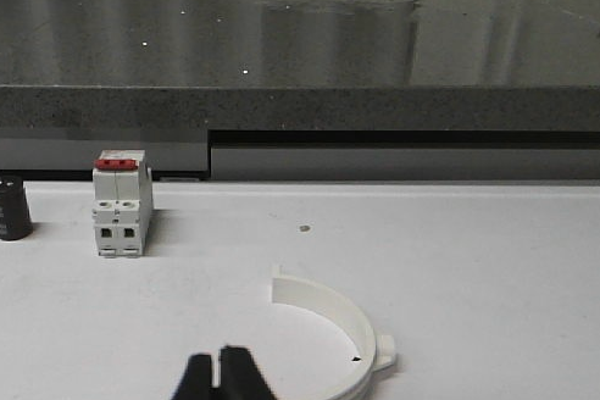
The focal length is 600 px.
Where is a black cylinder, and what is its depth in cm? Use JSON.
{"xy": [5, 193], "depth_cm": 47.4}
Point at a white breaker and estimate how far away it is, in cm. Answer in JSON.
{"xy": [122, 173], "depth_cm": 45.2}
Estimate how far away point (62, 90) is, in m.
0.531
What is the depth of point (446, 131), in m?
0.535
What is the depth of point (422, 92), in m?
0.517
